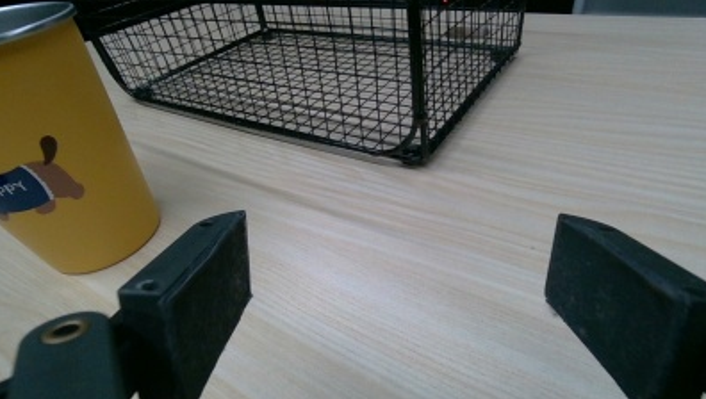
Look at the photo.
From the camera's point of view, is the surface at column 451, row 330 more than 9 inches away? -> no
Which is closest to the camera between the surface at column 516, row 312 and the surface at column 325, row 150? -> the surface at column 516, row 312
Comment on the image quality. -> The image is slightly soft and grainy, but the main objects are easy to make out.
nearer the camera? the yellow cup at pixel column 59, row 139 or the surface at column 40, row 303 -> the yellow cup at pixel column 59, row 139
How far is the surface at column 248, row 184 from where the picture was taken? Roughly is fine. -> 10 inches
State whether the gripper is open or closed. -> It is open.
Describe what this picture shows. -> A yellow cup with a cartoon dog on it and a black wire mesh basket stand on a light wood-grain surface, with two dark gripper fingers in the foreground.
